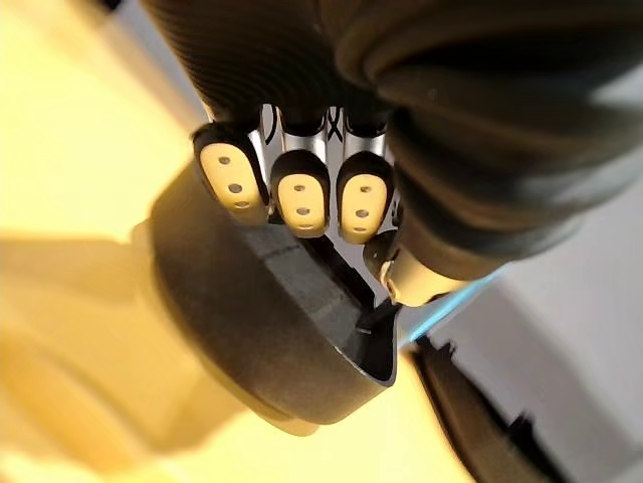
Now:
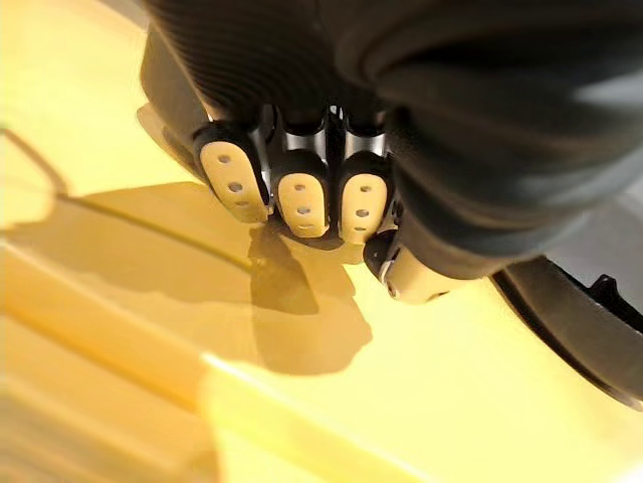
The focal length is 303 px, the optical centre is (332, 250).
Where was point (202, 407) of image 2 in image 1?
out of view
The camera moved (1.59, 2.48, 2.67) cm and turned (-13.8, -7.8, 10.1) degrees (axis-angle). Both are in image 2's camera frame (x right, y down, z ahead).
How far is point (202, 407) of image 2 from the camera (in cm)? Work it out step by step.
In image 1: out of view, so can't triangulate
Depth by eye ≈ 7.2 cm
